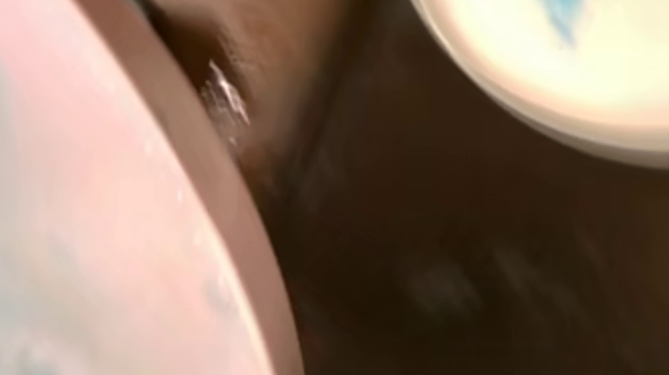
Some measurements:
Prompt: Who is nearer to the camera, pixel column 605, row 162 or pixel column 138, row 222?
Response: Pixel column 138, row 222.

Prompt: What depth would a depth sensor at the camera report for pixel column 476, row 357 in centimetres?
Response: Roughly 24.7cm from the viewpoint.

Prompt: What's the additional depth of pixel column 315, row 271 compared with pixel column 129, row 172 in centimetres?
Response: by 15.6cm

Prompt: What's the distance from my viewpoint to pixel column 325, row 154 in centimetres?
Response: Depth: 26.1cm.

